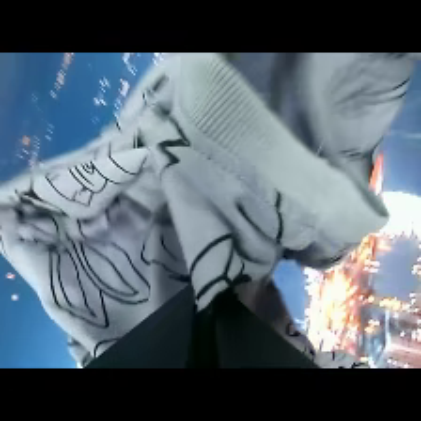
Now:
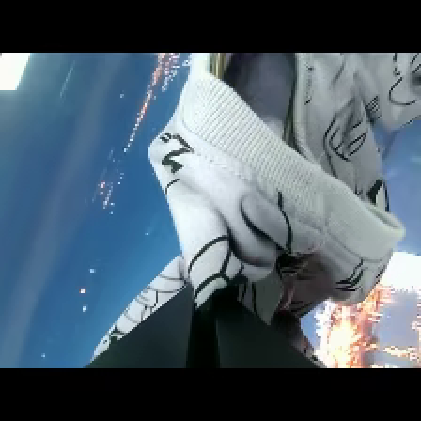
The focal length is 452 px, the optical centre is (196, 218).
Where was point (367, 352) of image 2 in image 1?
[363, 307]
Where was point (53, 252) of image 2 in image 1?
out of view
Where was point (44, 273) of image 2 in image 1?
out of view
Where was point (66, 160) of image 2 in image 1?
out of view
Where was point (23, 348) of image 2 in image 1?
out of view
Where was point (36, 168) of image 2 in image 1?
out of view
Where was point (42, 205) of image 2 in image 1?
out of view
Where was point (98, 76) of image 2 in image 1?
out of view
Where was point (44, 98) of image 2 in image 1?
out of view
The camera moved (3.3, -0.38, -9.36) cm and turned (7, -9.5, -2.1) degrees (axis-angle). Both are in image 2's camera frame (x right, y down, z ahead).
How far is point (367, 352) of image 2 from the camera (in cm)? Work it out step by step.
In image 1: (363, 307)
Lens distortion: small
With the camera's turn undone = (363, 307) rotated by (-7, 9.5, 2.1) degrees = (458, 385)
Parallax in x = 458 - 367 = 91 px
Pixels from centre = 458 - 196 = 262 px
Depth = (focal length × move right - pixels from centre × move ahead) / parallax = (452 × 3.3 - 262 × (-9.36)) / 91 = (1491.6 - (-2452.32)) / 91 = 3943.92 / 91 = 43.3 cm
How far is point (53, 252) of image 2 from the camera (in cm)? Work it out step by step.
In image 1: out of view, so can't triangulate
Depth by eye ≈ 56.1 cm
